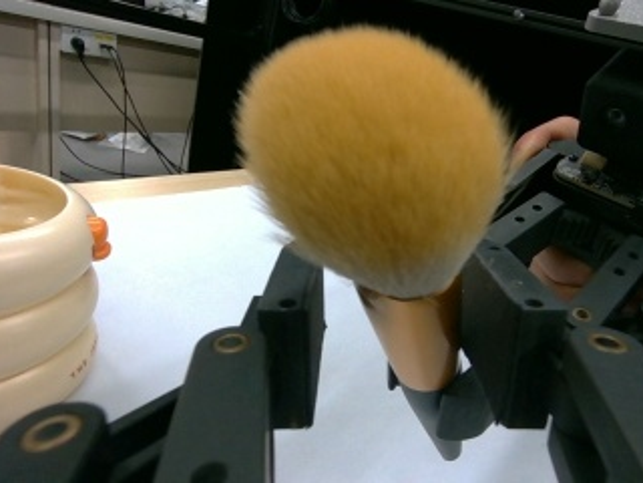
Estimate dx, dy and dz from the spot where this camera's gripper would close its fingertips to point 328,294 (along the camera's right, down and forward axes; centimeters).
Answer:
(-1.2, 3.9, 27.3)

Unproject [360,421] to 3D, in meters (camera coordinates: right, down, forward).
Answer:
(0.024, 0.110, 0.264)

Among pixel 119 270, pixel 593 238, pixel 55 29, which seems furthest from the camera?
pixel 55 29

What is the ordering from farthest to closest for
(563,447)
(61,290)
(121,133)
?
(121,133)
(61,290)
(563,447)

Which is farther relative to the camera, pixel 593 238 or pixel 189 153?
pixel 189 153

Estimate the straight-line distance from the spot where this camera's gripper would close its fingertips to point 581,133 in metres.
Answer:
0.10

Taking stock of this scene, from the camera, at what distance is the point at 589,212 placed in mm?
150

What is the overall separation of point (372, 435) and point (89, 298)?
17.1 cm

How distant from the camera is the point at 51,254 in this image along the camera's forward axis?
187 mm

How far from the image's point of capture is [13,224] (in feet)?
0.79

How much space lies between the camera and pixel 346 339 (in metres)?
0.33

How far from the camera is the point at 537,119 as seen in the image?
2.966ft

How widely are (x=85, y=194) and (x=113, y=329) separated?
260 millimetres

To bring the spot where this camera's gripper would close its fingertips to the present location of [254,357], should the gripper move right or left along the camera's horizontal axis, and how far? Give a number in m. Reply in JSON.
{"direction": "left", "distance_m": 0.029}

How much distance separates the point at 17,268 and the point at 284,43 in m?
1.33

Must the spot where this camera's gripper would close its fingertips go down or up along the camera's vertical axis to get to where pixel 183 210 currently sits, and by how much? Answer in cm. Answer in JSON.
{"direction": "up", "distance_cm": 4.0}

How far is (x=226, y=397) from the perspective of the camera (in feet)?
0.19

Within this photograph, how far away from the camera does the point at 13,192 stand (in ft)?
0.78

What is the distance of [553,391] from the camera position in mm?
72

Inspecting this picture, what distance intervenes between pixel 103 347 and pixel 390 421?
0.18m

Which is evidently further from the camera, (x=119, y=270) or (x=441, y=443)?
(x=119, y=270)

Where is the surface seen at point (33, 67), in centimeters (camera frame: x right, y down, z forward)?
(-90.6, -54.9, 144.4)

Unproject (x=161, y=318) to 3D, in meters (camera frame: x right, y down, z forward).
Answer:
(-0.109, 0.053, 0.308)

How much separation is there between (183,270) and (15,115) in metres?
1.48

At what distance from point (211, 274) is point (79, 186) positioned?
0.795 feet

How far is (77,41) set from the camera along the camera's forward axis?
146.8cm

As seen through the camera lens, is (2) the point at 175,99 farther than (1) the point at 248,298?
Yes
